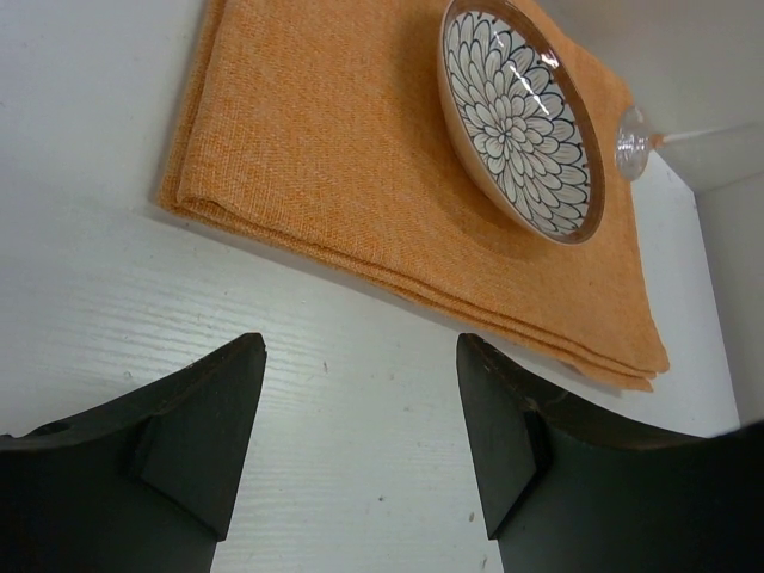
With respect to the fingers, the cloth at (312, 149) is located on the left.
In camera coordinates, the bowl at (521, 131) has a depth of 39.3 centimeters.
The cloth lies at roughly 24.0 centimeters from the camera.
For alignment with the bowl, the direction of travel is right.
